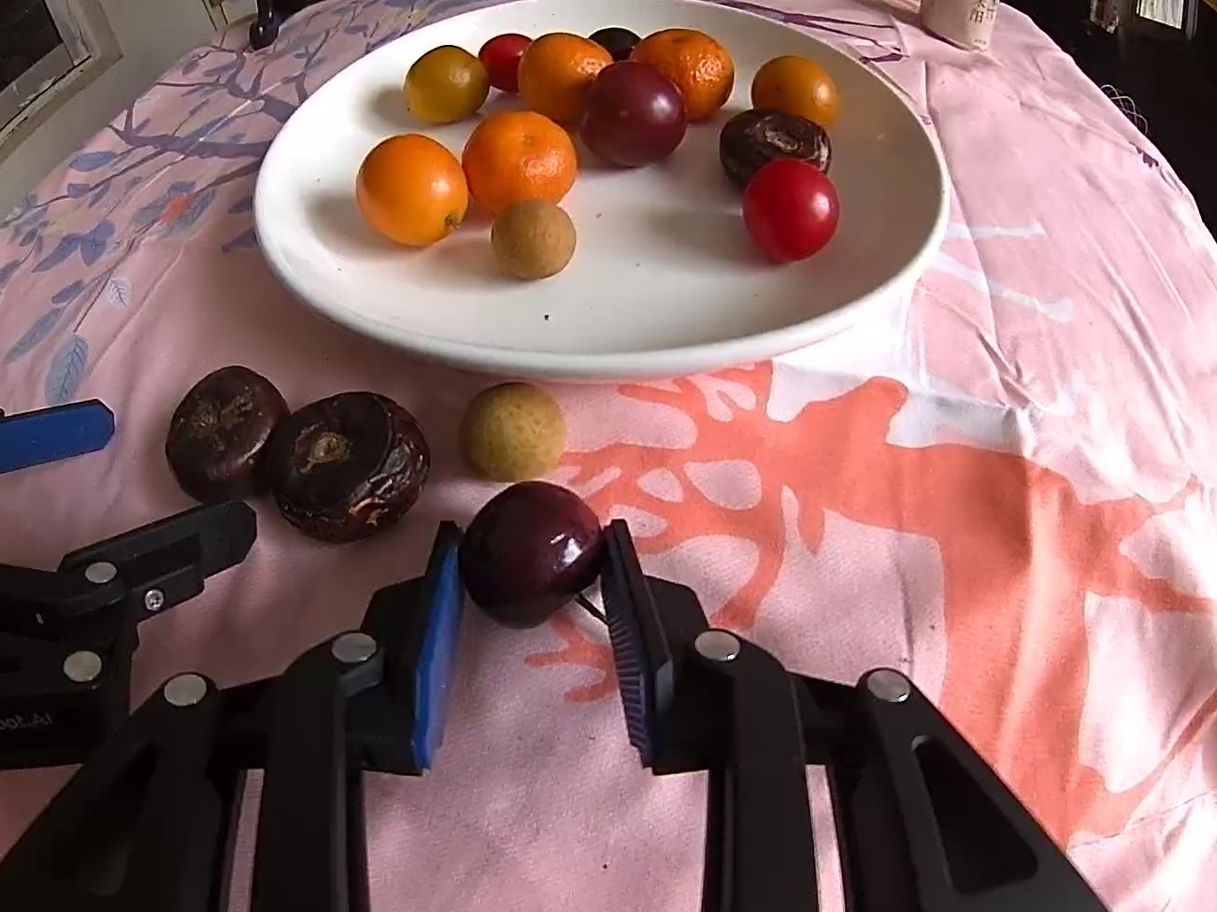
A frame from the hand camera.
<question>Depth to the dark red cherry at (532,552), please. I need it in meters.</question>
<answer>0.109 m.</answer>
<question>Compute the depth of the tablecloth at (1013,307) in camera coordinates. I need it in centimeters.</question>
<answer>15.3 cm.</answer>
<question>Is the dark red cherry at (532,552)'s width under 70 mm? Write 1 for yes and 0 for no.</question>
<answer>1</answer>
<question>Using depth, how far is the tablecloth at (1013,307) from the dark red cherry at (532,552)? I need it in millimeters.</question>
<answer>188 mm.</answer>
